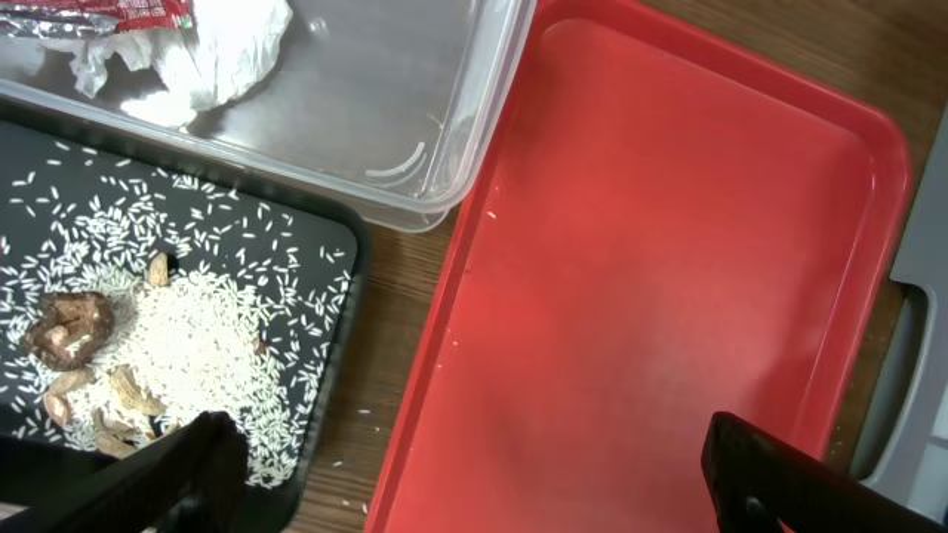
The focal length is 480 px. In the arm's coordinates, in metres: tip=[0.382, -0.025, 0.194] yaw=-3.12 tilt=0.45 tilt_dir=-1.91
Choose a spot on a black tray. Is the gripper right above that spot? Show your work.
Black tray: at (40, 467)
Spot straight below the gripper: (418, 309)
Offset right in the image ≈ -0.203 m
Offset up in the image ≈ -0.082 m
Image right, in the arm's axes = (cos(yaw), sin(yaw)) = (cos(-3.12), sin(-3.12)) = (-1.000, -0.022)
Image up, in the arm's axes = (-sin(yaw), cos(yaw)) = (0.022, -1.000)
Move = offset right * image right + offset up * image up = -0.203 * (-1.000, -0.022) + (-0.082) * (0.022, -1.000) = (0.201, 0.086) m
Target = tip + move = (0.382, -0.025) + (0.201, 0.086) = (0.583, 0.061) m
Distance to move = sqrt(0.201^2 + 0.086^2) = 0.219 m
Lined up (within 0.02 m)? 0.219 >= 0.02, so no
